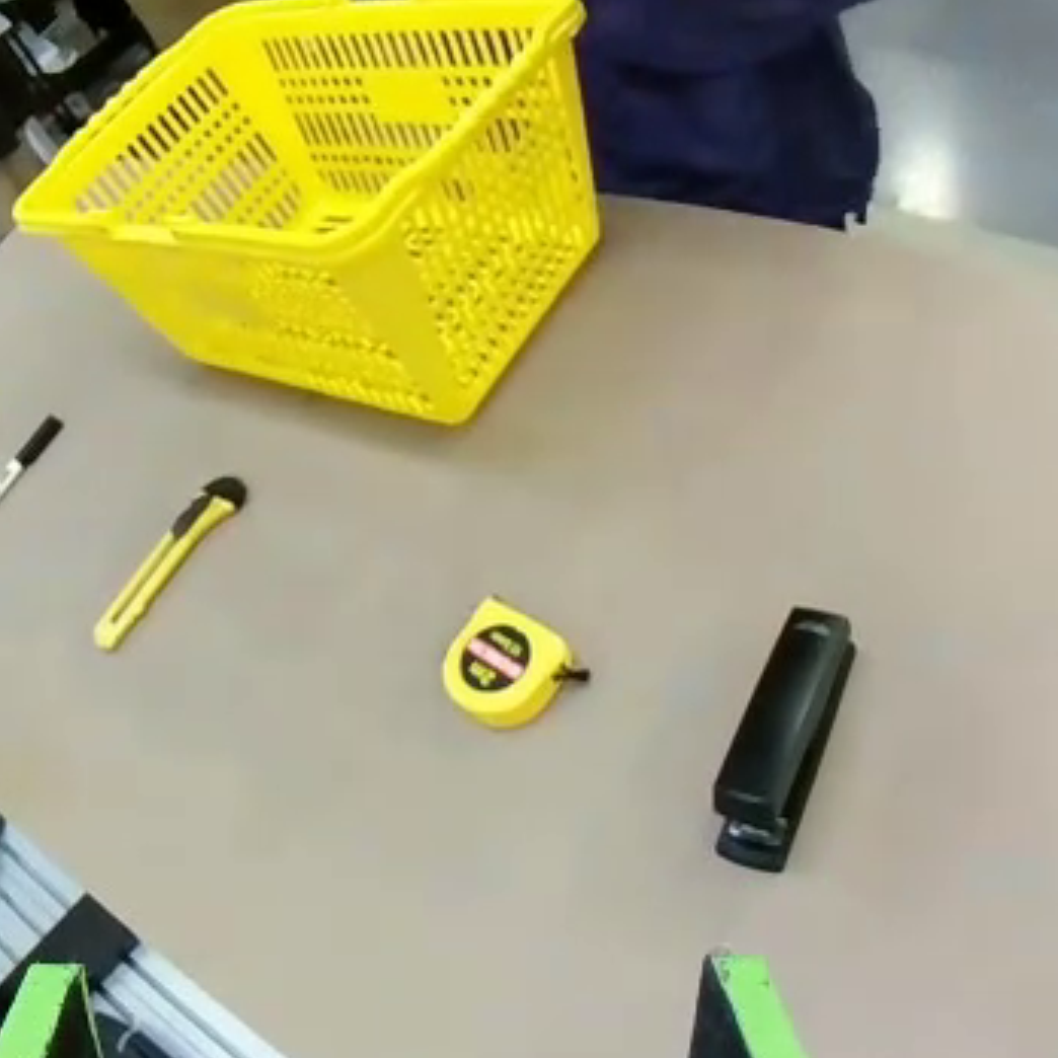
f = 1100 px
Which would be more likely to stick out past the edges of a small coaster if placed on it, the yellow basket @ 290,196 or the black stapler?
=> The yellow basket
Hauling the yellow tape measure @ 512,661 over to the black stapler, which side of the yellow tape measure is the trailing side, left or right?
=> Left
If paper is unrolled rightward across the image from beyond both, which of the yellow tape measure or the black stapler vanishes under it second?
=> The black stapler
